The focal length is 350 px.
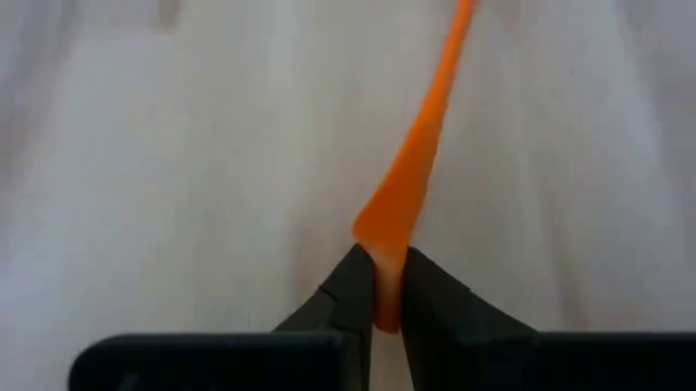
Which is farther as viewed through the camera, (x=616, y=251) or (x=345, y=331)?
(x=616, y=251)

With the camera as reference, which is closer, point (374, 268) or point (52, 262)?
point (374, 268)

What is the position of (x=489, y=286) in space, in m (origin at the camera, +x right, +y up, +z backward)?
(0.054, -0.034, -0.135)

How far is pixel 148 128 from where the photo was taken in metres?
0.150

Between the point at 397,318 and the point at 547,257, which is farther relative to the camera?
the point at 547,257

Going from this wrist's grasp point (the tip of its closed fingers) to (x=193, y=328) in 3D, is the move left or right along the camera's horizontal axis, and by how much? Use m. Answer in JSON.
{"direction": "left", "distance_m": 0.067}

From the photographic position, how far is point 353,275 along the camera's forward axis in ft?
0.272

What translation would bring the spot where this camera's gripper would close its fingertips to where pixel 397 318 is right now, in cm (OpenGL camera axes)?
(0.2, -1.3, 1.5)

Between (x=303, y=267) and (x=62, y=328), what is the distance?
9.0cm

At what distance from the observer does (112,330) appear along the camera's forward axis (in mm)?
126

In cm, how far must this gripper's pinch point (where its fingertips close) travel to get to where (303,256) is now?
3.9

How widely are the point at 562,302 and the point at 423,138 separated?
0.083 metres

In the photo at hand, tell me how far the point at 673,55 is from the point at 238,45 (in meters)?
0.214

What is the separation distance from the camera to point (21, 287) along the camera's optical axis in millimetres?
131

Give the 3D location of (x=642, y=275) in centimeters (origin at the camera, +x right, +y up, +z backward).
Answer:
(11.7, -3.1, -13.9)

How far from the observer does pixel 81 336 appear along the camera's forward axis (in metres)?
0.127

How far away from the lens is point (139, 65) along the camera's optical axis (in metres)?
0.156

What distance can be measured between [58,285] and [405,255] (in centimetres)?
13.0

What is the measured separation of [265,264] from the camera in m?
0.135

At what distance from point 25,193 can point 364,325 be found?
6.12 inches

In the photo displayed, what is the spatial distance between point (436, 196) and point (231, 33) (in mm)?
116

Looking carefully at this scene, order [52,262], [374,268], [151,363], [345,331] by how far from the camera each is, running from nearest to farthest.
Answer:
[151,363], [345,331], [374,268], [52,262]

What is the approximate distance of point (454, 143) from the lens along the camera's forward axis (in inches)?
5.80

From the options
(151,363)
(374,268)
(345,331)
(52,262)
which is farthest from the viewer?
(52,262)

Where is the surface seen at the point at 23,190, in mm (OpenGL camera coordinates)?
(-132, 3, -140)

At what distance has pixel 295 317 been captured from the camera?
6.3cm

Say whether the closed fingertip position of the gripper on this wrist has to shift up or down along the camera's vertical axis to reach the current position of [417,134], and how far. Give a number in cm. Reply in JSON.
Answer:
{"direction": "up", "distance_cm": 4.5}
